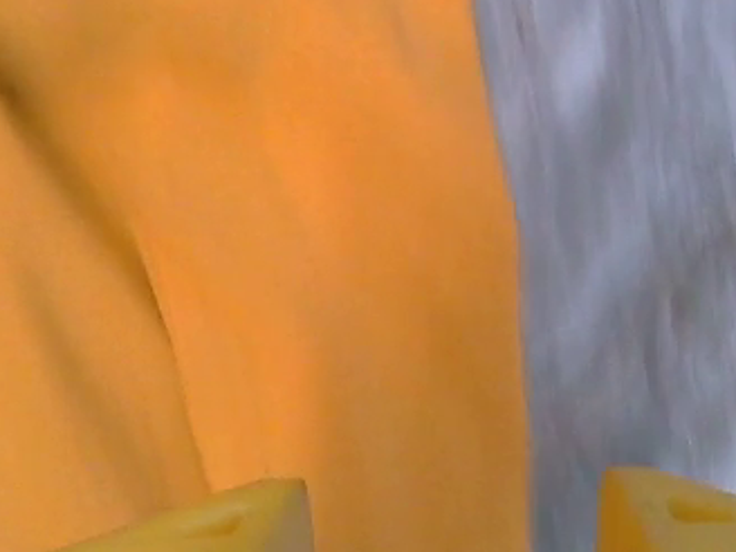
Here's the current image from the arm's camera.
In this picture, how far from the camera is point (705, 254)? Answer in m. roughly 0.293 m
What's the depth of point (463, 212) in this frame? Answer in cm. roughly 24.6 cm
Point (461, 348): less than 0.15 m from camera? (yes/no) no
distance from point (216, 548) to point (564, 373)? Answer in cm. roughly 20.2 cm
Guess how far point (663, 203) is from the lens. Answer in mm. roughly 282 mm
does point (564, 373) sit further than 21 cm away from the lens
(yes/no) yes
